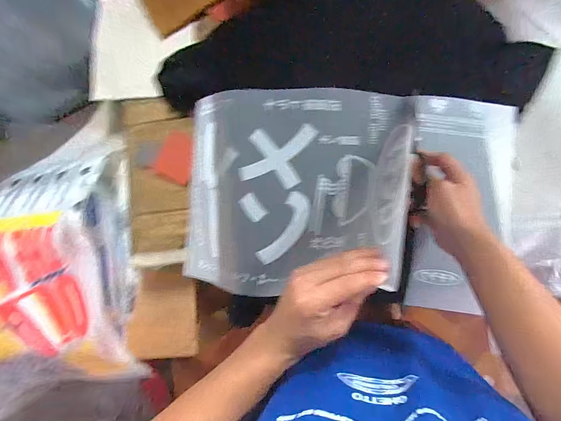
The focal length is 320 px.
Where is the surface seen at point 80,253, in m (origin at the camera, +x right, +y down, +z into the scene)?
(-0.379, 0.082, 0.661)

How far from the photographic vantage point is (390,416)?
0.873ft

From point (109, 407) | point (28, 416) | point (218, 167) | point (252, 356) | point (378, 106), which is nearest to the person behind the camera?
point (252, 356)

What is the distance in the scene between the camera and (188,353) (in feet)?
2.408

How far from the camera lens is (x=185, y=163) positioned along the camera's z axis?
68.3 cm

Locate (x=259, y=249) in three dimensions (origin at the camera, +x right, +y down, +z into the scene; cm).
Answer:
(-2.9, 5.7, 47.7)

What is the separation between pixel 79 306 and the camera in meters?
0.677

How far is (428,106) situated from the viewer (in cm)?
44.2

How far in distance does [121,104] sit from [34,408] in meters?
0.834

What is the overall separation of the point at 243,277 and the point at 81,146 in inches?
21.68

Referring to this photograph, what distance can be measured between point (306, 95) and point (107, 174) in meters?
0.505

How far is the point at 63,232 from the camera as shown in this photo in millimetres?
640

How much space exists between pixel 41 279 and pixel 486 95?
92.1 centimetres

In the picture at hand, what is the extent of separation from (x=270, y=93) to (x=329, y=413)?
42.4 cm

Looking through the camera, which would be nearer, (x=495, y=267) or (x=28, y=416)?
(x=495, y=267)

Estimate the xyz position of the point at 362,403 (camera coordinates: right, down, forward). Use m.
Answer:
(0.076, 0.176, 0.286)

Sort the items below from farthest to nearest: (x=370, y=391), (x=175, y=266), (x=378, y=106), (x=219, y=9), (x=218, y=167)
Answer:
(x=175, y=266), (x=219, y=9), (x=218, y=167), (x=378, y=106), (x=370, y=391)

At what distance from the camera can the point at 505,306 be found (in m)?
0.312

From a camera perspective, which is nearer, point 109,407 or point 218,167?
point 218,167

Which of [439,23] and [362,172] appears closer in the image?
[362,172]

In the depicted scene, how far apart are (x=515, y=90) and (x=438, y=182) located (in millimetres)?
358

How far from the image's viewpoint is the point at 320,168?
47.5 cm

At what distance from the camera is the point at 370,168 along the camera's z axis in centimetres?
44.2
